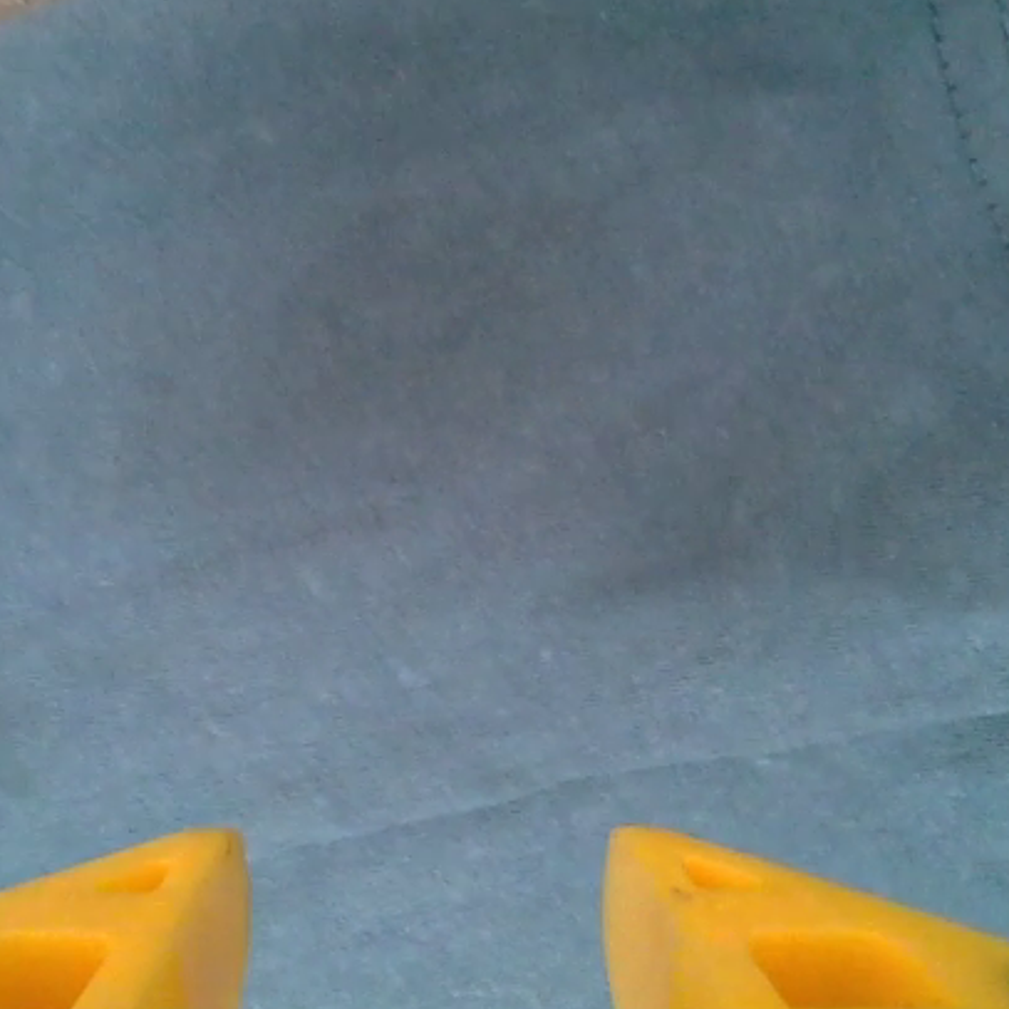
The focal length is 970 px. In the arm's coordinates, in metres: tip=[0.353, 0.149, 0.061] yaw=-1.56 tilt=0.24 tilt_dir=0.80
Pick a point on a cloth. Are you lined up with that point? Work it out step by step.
Cloth: at (437, 402)
Spot straight below the gripper: (479, 675)
Offset right in the picture ≈ -0.006 m
Offset up in the picture ≈ 0.038 m
Picture right, in the arm's axes = (cos(yaw), sin(yaw)) = (cos(-1.56), sin(-1.56)) = (0.011, -1.000)
Picture up, in the arm's axes = (-sin(yaw), cos(yaw)) = (1.000, 0.011)
Move = offset right · picture right + offset up · picture up = -0.006 · (0.011, -1.000) + 0.038 · (1.000, 0.011) = (0.038, 0.006) m
Target = tip + move = (0.353, 0.149) + (0.038, 0.006) = (0.391, 0.155) m
Length of the move = √(0.038² + 0.006²) = 0.038 m
Lined up (within 0.02 m)? 0.038 ≥ 0.02, so no
